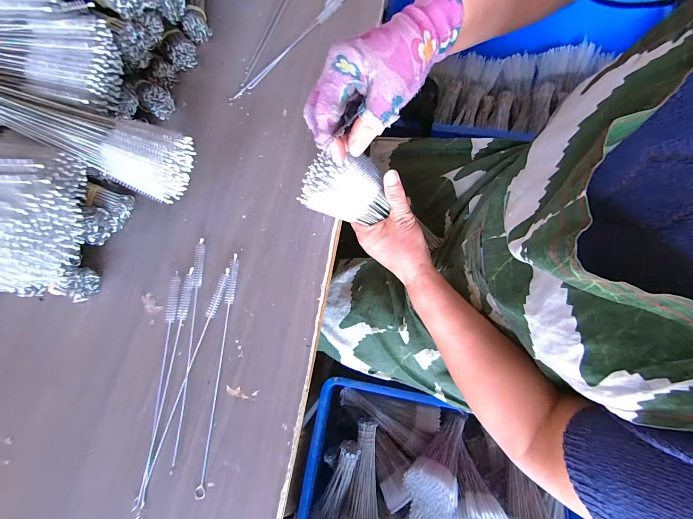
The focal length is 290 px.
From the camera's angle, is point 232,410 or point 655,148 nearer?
point 655,148

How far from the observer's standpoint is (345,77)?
23.2 centimetres

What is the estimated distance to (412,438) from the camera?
70.7 cm

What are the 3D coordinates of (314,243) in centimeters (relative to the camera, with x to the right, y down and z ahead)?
(-3.7, -1.8, 34.1)

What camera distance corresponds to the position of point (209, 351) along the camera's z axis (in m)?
0.31

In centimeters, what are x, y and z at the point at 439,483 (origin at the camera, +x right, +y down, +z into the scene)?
(18.0, 43.6, 57.3)

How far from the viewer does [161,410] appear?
29.8cm

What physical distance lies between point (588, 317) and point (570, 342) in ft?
0.07

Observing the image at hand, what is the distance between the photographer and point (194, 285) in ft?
1.08

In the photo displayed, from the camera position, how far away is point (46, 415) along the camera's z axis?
30.3 cm

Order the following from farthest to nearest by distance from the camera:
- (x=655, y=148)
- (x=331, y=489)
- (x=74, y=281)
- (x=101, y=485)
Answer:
(x=331, y=489)
(x=74, y=281)
(x=101, y=485)
(x=655, y=148)

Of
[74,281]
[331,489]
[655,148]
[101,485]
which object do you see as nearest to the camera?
[655,148]

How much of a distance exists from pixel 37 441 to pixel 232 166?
1.158 ft

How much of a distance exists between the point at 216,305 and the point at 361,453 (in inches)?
21.31

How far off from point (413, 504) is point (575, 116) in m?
0.73

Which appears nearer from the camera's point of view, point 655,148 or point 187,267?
point 655,148

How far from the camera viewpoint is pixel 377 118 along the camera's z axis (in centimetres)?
24.8

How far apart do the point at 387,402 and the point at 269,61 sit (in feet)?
2.51

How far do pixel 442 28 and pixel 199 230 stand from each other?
0.32 m

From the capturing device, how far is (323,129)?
24.8 centimetres

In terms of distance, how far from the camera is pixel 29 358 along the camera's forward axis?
317 millimetres

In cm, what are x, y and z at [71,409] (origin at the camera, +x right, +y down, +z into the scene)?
(-28.5, 15.5, 30.6)

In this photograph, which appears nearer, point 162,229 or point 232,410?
point 232,410
